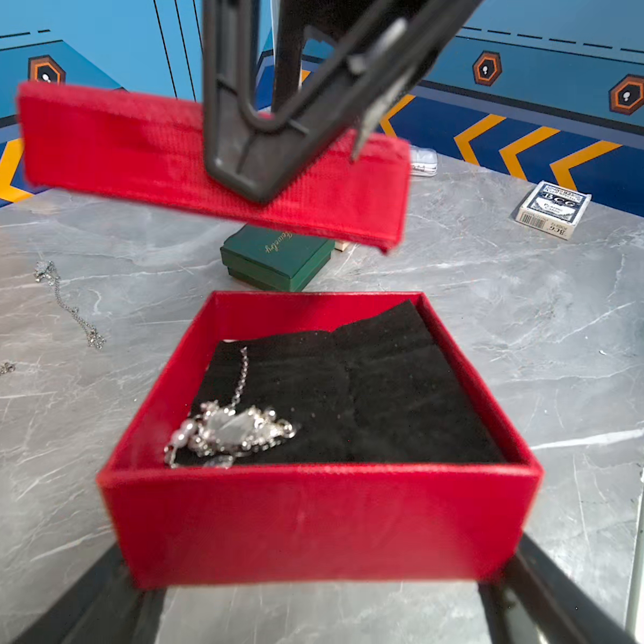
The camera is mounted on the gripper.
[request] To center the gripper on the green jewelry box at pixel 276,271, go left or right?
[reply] left
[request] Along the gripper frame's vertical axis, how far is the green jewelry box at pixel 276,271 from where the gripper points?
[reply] 31mm down
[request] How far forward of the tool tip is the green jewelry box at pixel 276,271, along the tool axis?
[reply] ~258mm
